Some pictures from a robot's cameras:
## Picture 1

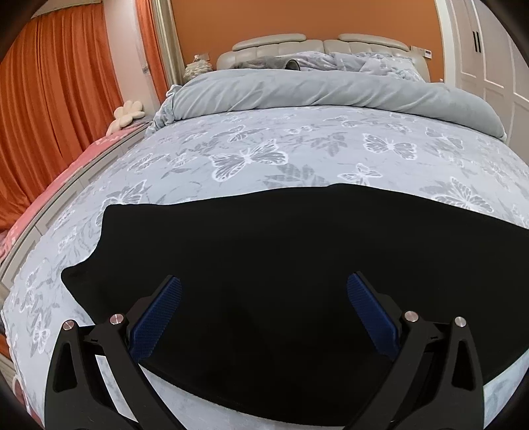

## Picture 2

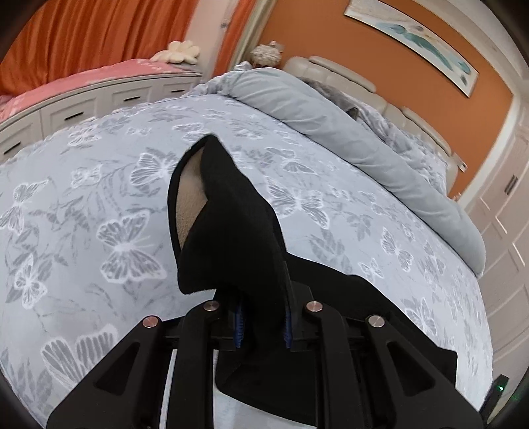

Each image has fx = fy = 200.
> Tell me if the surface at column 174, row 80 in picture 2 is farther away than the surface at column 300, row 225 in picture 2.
yes
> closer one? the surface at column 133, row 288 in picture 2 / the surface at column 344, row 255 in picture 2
That would be the surface at column 133, row 288 in picture 2.
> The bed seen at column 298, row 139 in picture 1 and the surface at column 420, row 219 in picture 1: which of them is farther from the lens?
I'd go with the bed seen at column 298, row 139 in picture 1.
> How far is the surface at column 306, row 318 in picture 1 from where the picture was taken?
12.9 cm from the camera.
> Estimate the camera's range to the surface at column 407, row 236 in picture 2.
Somewhere near 51.4 cm.
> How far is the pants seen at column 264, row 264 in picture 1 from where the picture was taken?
Roughly 16.4 cm.
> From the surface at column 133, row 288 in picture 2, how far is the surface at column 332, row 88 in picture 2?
Looks like 133.2 cm.
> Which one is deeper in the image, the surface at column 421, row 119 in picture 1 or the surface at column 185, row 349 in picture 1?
The surface at column 421, row 119 in picture 1, I'd say.
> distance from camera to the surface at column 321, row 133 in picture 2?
Close to 77.0 cm.
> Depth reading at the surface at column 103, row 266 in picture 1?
Roughly 18.4 cm from the viewpoint.
